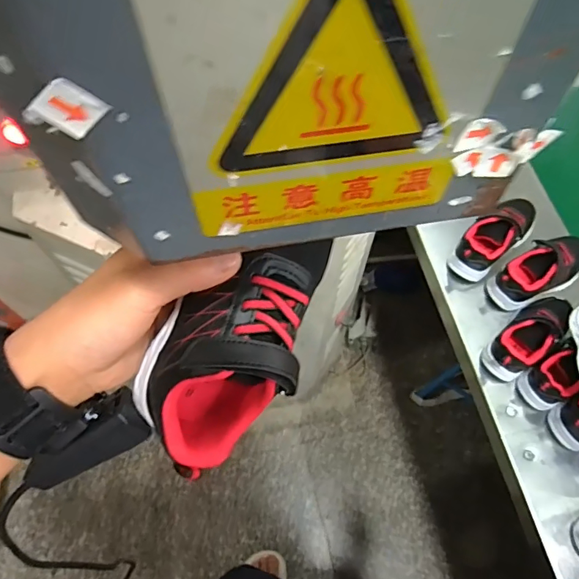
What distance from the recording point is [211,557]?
1170mm

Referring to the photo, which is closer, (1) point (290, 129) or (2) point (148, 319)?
(1) point (290, 129)

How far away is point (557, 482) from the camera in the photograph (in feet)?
2.02

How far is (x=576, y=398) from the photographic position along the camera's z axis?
1.958ft

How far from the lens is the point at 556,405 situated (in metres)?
0.63

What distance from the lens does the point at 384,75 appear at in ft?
0.33

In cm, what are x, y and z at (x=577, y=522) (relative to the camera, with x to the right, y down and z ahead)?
(35.8, 28.9, 57.1)

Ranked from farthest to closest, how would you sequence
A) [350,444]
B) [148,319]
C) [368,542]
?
1. [350,444]
2. [368,542]
3. [148,319]

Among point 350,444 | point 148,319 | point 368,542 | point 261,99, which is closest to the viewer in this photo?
point 261,99

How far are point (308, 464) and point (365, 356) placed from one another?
0.34m

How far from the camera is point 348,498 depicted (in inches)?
47.94

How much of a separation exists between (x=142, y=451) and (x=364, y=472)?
593 mm

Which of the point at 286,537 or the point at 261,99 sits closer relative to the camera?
the point at 261,99

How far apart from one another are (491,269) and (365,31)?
0.71 meters

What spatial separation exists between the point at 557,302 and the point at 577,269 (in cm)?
7.9

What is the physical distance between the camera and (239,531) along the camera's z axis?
3.933ft

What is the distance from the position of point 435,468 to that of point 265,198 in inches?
52.85

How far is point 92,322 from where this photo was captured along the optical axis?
0.766 ft

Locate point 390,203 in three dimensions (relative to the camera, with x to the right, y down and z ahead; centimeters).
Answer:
(2.9, -2.5, 14.0)

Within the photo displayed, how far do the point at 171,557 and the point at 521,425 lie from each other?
0.94 metres

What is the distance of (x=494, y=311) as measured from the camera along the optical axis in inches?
28.61

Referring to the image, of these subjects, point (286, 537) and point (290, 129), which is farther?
point (286, 537)

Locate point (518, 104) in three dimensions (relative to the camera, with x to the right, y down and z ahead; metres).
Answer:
(0.054, -0.043, 0.113)
